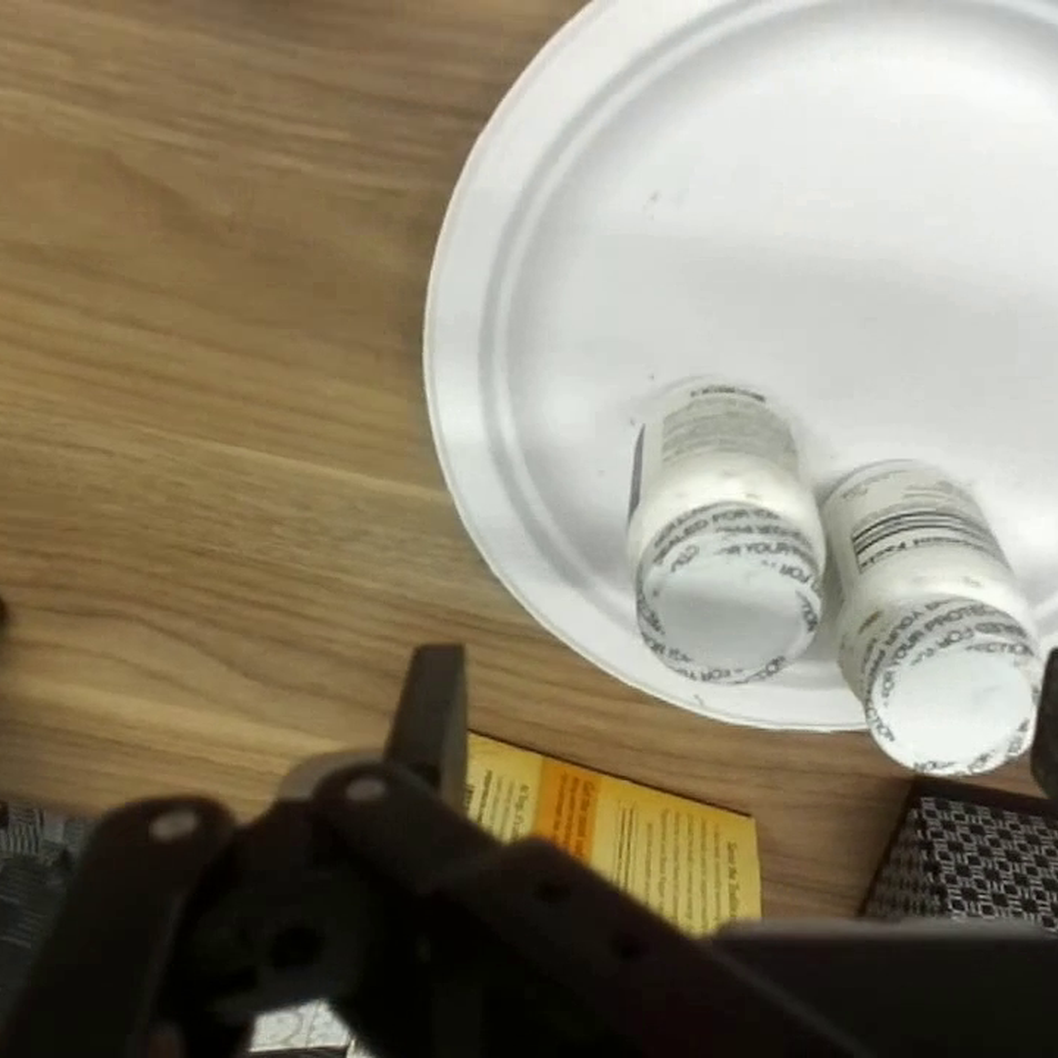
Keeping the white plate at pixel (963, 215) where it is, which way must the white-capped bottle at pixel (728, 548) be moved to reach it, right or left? right
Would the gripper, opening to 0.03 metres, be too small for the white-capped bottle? Yes
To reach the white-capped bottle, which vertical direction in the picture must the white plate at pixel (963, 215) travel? down
